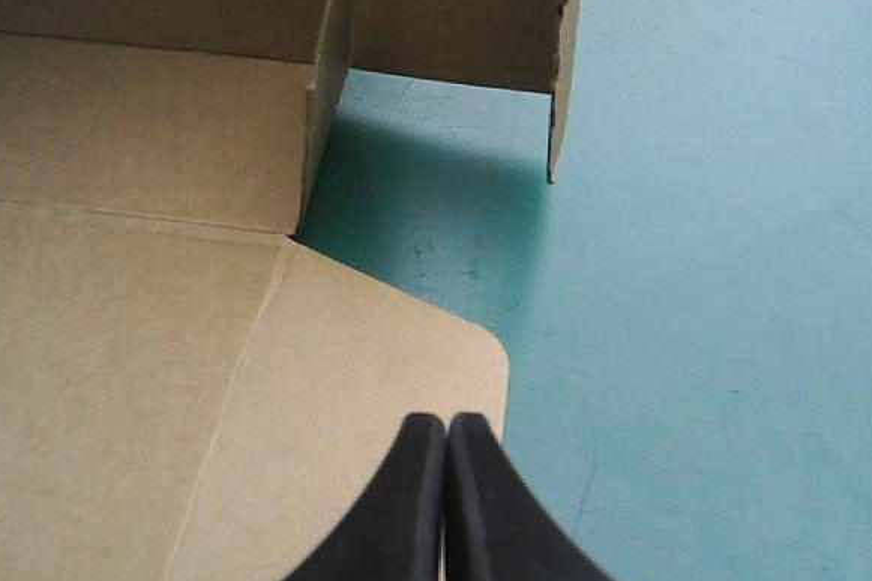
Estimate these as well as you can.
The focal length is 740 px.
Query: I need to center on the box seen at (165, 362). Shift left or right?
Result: left
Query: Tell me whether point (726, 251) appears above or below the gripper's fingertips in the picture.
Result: above
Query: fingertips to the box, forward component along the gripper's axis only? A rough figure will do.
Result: approx. 14 cm
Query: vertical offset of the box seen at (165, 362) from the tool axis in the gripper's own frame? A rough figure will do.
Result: down: 6 cm
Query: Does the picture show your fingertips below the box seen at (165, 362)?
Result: yes
